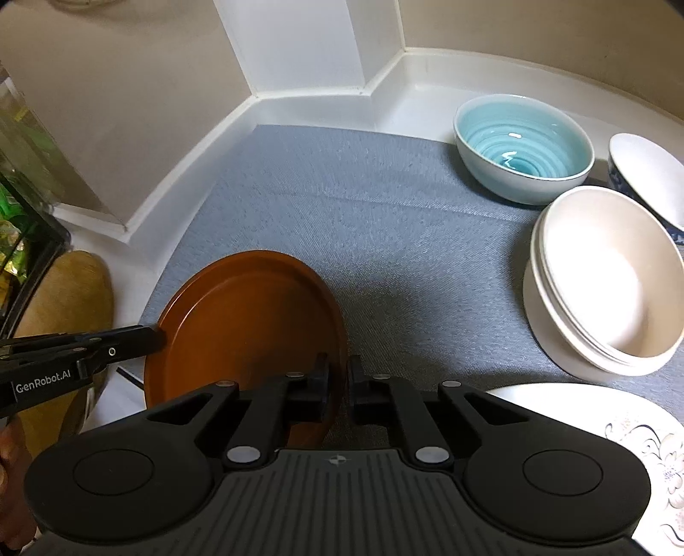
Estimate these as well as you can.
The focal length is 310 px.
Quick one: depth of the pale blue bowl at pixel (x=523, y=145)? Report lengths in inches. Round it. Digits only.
9

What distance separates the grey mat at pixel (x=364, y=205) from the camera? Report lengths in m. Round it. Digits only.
0.25

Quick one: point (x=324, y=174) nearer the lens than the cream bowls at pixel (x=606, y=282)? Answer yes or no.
no

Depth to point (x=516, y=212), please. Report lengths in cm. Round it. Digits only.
22

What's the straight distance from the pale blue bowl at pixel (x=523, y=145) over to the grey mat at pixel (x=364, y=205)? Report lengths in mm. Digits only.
160

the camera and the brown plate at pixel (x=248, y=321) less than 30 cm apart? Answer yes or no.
yes

